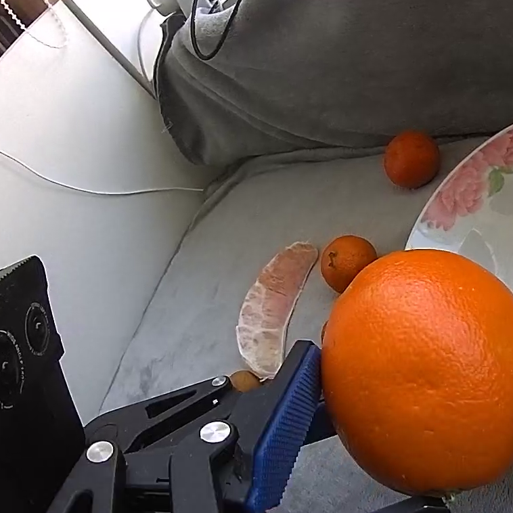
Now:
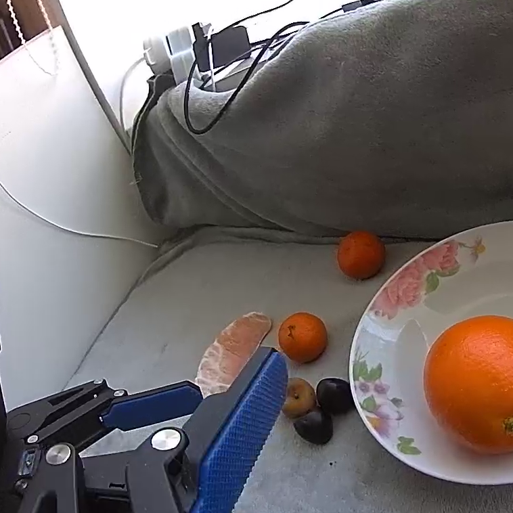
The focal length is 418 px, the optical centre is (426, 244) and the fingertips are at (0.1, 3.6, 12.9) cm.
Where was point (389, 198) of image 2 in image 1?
[436, 89]
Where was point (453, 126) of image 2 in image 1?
out of view
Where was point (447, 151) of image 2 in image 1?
[494, 22]
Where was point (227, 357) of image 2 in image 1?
[270, 297]
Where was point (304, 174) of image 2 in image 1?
[336, 79]
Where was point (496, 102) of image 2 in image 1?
out of view
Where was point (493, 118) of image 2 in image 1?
out of view
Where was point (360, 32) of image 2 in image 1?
out of view
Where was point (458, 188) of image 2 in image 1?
out of view
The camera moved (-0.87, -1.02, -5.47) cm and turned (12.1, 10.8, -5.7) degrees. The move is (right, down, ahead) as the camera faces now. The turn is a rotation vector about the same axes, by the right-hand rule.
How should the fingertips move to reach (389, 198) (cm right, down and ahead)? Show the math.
Match in image 1: (436, 89)
Lens distortion: small
Corrected for the turn = (436, 89) rotated by (-12.1, -10.8, 5.7) degrees = (369, 180)
Disparity in x = 369 - 389 = -20 px
Pixels from centre = 369 - 426 = -57 px
Depth = (focal length * move right - pixels from centre * move ahead) / disparity = (418 * (-0.87) - (-57) * (-5.47)) / (-20) = (-363.66 - 311.79) / (-20) = -675.45 / (-20) = 33.8 cm
Right of the camera = (x - centre x) * depth / focal length = (389 - 426) * 33.8 / 418 = -3.0 cm
Down from the camera = (y - centre y) * depth / focal length = (198 - 244) * 33.8 / 418 = -3.7 cm
From the fingertips = (right, down, depth) - fingertips = (-3.0, -3.7, 33.8) - (0.1, 3.6, 12.9) = (-3.1, -7.3, 20.9) cm
Would closing now pinch that exact spot? no
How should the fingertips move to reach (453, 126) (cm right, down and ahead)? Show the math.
Match in image 1: out of view, so can't triangulate
Depth ≈ 27.2 cm
Right of the camera ≈ 1.8 cm
Down from the camera ≈ -7.9 cm
From the fingertips = (right, down, depth) - fingertips = (1.8, -7.9, 27.2) - (0.1, 3.6, 12.9) = (1.7, -11.5, 14.3) cm
Would closing now pinch that exact spot? no
